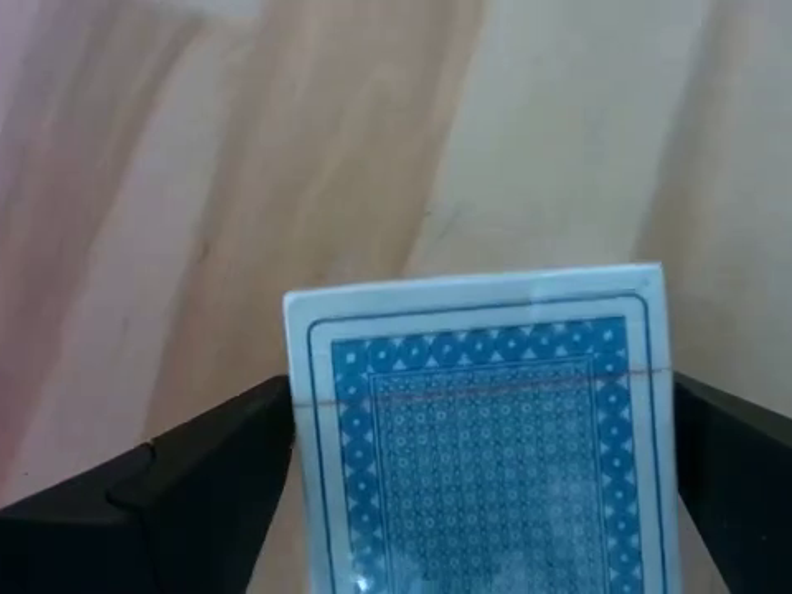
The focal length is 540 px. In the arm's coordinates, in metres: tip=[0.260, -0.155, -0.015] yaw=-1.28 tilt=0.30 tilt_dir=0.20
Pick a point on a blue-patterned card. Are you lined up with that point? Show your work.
Blue-patterned card: at (480, 381)
Spot straight below the gripper: (477, 395)
Error right in the image ≈ -0.001 m
Error up in the image ≈ 0.007 m
Image right, in the arm's axes = (cos(yaw), sin(yaw)) = (cos(-1.28), sin(-1.28)) = (0.287, -0.958)
Image up, in the arm's axes = (-sin(yaw), cos(yaw)) = (0.958, 0.287)
Move = error right × image right + error up × image up = -0.001 × (0.287, -0.958) + 0.007 × (0.958, 0.287) = (0.006, 0.003) m
New position = tip + move = (0.260, -0.155) + (0.006, 0.003) = (0.266, -0.152) m
Length of the move = √(0.006² + 0.003²) = 0.007 m
Lined up (within 0.02 m)? 0.007 < 0.02, so yes
